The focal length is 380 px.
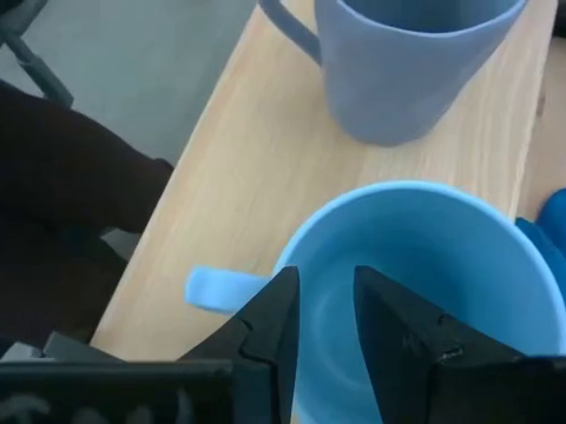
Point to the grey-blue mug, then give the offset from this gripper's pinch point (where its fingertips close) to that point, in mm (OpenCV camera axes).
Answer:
(406, 59), offset (36, -79, 40)

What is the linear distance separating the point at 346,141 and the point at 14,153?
0.647 meters

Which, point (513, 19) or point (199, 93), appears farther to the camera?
point (199, 93)

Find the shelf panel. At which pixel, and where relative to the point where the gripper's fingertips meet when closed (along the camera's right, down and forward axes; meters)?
[252,153], offset (-0.031, -0.055, 0.125)

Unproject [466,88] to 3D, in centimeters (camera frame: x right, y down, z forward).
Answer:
(11.4, -7.7, 23.5)

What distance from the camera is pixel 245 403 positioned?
41 mm

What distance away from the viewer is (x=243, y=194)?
8.88 inches

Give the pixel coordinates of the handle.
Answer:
(208, 286)

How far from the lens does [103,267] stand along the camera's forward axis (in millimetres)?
649

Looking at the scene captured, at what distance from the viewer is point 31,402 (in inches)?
1.42

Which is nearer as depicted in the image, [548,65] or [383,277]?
[383,277]

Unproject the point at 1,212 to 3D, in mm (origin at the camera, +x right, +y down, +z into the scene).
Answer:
(-473, 1, 644)

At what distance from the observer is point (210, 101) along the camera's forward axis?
247 mm

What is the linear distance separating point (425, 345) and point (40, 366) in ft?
0.174

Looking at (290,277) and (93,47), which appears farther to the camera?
(93,47)

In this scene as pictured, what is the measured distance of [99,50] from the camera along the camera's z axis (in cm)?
139.2

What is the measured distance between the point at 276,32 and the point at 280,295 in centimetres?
22.7

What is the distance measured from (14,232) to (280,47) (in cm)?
59.4

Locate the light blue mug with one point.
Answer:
(465, 271)

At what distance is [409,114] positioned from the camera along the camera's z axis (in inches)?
7.61

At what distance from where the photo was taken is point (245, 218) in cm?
22.1
